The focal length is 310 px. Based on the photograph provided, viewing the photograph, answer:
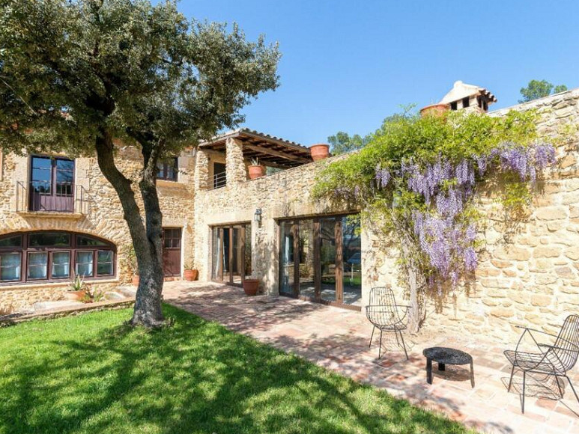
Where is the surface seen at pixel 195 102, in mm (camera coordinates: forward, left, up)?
(6054, 1828, 2214)

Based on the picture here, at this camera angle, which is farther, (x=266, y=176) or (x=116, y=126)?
(x=266, y=176)

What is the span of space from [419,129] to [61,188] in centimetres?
1089

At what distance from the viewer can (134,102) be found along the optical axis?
200 inches

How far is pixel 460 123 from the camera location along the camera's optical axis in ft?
16.0

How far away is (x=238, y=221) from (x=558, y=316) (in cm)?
822

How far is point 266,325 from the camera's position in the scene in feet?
19.2

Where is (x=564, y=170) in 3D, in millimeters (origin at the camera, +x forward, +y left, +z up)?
(4114, -3648, 622)

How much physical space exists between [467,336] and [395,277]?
1464 mm

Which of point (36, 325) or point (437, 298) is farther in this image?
point (36, 325)

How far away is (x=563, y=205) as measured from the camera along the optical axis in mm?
4113

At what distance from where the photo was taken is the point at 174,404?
3.07 metres

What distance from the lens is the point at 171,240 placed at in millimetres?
12555

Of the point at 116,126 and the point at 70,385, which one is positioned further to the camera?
the point at 116,126

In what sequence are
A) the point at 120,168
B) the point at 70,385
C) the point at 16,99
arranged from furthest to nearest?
the point at 120,168
the point at 16,99
the point at 70,385

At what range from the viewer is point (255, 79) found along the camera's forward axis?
222 inches

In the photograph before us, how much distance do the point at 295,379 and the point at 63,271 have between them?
10290 mm

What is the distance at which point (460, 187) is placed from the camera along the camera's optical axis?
4.91 meters

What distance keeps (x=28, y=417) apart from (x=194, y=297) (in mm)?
6051

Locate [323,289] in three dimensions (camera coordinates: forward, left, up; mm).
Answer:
(7651, -824, -1766)

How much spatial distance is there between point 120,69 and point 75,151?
3.47m

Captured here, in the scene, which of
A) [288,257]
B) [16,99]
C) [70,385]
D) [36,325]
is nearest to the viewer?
[70,385]

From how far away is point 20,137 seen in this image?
218 inches
